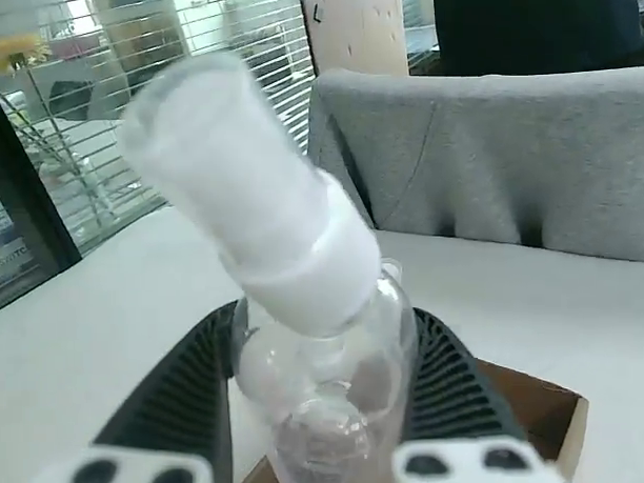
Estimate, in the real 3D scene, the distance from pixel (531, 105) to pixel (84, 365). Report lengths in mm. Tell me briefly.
Close to 509 millimeters.

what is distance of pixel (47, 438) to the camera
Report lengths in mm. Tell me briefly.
Roughly 418 millimeters.

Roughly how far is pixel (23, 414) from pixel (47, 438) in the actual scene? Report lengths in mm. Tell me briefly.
roughly 51 millimeters

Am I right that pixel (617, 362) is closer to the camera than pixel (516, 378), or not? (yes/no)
no

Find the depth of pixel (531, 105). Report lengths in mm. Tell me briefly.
I'd say 443 millimeters.

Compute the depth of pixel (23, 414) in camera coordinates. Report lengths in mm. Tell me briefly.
Somewhere near 448 millimeters.

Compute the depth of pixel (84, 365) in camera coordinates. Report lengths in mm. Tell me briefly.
Close to 492 millimeters.

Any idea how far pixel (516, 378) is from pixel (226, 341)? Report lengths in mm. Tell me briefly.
I get 259 millimeters.

